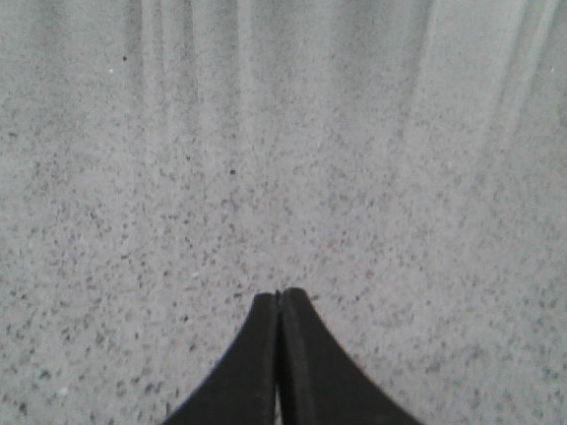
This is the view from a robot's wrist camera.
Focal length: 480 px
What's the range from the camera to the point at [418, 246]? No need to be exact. 21 centimetres
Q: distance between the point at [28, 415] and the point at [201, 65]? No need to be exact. 27 centimetres
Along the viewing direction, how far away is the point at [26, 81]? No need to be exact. 33 centimetres
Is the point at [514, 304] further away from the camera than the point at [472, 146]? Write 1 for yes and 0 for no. 0
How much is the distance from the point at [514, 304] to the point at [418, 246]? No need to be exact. 4 centimetres
